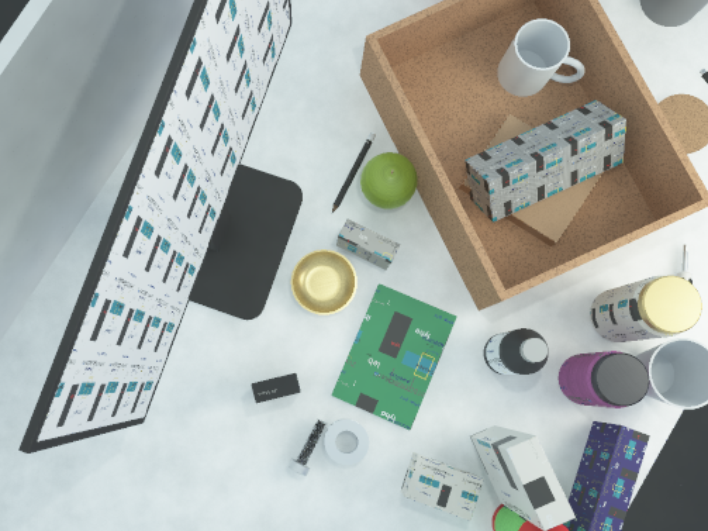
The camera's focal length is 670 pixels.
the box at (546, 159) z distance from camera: 37.0 inches
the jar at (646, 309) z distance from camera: 33.6 inches
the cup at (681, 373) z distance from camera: 38.6 inches
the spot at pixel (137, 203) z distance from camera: 20.8 inches
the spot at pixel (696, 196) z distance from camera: 36.5 inches
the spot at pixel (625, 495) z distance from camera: 34.6 inches
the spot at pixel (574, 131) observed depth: 37.7 inches
